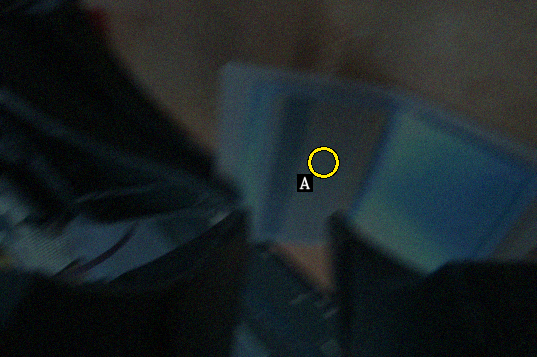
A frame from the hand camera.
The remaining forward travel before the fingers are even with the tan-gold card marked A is 2.6 centimetres.
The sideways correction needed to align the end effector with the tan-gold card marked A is 1.7 centimetres right.
